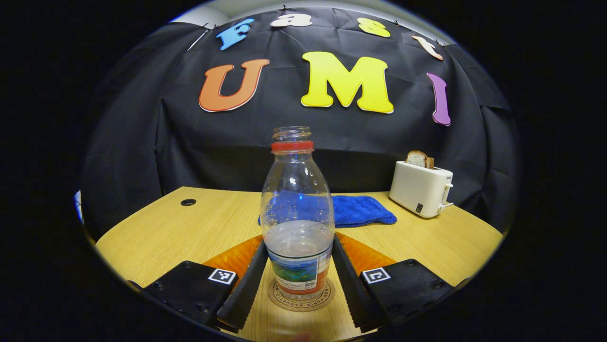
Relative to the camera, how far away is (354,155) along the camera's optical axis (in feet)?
1.529

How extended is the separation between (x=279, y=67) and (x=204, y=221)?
24.48 inches

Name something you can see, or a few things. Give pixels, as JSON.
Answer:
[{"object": "round coaster", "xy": [284, 301]}, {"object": "clear water bottle", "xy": [296, 190]}]

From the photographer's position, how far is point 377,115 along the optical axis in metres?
0.436

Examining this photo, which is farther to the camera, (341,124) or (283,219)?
(341,124)

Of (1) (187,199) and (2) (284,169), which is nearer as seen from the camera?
(2) (284,169)

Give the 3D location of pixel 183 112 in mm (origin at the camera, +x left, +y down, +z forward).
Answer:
(512, -303, 445)

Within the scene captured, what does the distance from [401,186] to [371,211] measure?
6.64 inches

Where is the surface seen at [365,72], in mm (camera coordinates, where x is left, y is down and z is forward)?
(-231, -424, 402)

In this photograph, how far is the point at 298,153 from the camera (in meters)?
0.094

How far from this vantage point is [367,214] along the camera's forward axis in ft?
1.093

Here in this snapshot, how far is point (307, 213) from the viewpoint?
95 mm

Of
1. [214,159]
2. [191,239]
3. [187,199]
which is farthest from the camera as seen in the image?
[214,159]

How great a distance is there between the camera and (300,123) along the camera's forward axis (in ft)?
1.493

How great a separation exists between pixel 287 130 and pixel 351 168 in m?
0.426

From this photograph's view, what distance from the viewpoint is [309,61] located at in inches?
16.12

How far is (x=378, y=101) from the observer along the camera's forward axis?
42.4 centimetres

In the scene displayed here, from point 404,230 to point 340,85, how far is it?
1.728 feet
